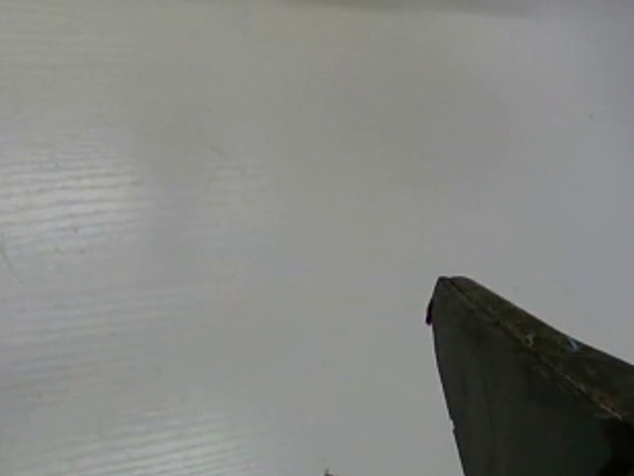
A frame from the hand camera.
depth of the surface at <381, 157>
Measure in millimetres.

Close to 418 mm.

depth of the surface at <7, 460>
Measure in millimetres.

Close to 289 mm.

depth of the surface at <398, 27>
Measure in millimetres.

Close to 437 mm.

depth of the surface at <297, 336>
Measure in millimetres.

Close to 373 mm.

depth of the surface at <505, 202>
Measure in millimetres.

Close to 472 mm.

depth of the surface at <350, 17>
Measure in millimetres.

Close to 417 mm.

